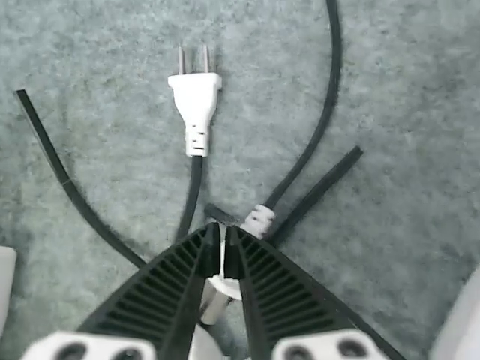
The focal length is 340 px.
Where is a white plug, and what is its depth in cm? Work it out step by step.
Position in the image: (196, 90)
Edge pixels: (174, 101), (216, 101)
Span in pixels = 216 - 174 = 42 px
Physical span ≈ 2.0 cm
Distance from the camera = focal length · physical span / span in pixels = 340 · 2.0 / 42 = 16.2 cm
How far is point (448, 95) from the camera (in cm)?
15.6
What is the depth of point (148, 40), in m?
0.181
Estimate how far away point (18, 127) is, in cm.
18.4
